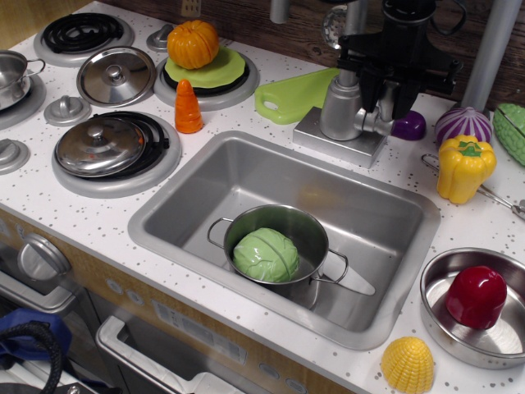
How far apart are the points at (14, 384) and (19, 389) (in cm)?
0.4
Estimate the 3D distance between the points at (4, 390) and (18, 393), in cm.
0.8
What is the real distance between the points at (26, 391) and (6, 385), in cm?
1.1
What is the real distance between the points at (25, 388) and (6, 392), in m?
0.010
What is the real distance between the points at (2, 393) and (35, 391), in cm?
1.6
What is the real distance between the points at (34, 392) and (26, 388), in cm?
0.5
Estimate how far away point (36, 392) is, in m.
0.258
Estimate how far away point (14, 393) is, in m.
0.257
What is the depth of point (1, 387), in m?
0.259
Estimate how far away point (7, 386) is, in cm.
26.0
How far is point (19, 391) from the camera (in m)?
0.258
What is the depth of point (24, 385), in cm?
26.0
